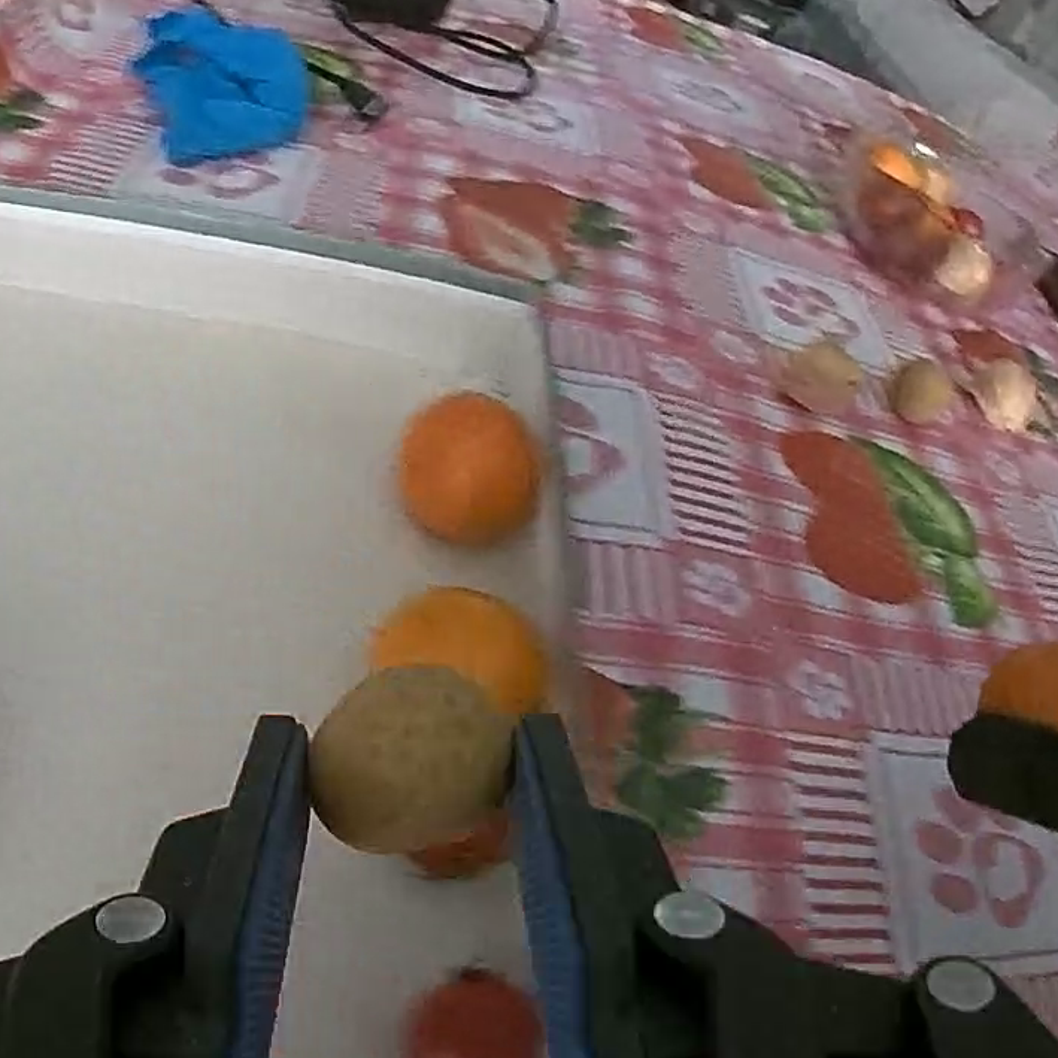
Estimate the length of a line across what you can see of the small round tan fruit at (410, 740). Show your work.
Real size ≈ 2.4 cm
Opposite edges: (405, 852), (415, 665)
Size in the image = √((415 - 405)² + (852 - 665)²) = 187 px
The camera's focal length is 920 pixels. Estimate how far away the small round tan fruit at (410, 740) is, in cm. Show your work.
Depth = focal length · real size / size in the image = 920 · 2.4 / 187 = 11.8 cm
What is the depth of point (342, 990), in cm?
15.4
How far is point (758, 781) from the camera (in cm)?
20.3
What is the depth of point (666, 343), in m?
0.31
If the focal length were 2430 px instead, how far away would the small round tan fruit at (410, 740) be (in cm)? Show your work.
Depth = focal length · real size / size in the image = 2430 · 2.4 / 187 = 31.2 cm
